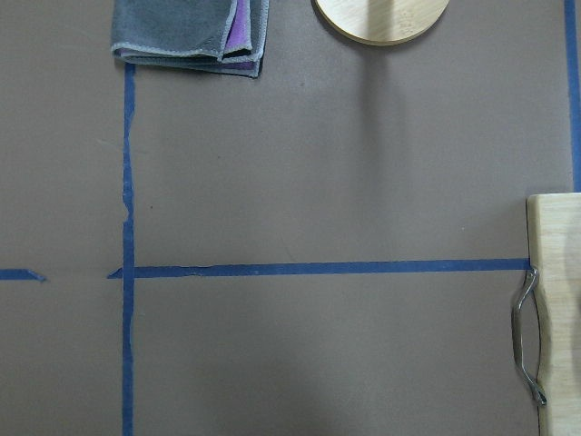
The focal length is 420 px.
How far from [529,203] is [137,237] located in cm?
34.7

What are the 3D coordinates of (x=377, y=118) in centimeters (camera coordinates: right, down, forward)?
(7.7, -8.8, 37.8)

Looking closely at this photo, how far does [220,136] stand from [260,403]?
23.9 centimetres

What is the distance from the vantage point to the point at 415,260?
372 mm

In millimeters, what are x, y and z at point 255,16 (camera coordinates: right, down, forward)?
(-32, -176, 370)

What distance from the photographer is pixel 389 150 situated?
37.7 centimetres

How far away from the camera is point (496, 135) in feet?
1.235

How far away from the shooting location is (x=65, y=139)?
0.378m

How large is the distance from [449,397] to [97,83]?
1.380 ft

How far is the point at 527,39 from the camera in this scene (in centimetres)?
38.0

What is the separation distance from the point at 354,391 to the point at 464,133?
0.814 ft

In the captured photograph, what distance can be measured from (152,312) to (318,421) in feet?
0.571

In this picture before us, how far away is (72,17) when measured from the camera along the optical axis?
38.3cm

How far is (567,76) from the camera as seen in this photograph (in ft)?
1.242

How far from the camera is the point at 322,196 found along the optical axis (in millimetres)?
375

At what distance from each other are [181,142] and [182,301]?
0.142 metres

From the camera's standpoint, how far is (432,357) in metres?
0.368

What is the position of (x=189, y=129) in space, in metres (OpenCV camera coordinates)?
(-0.092, -0.079, 0.378)
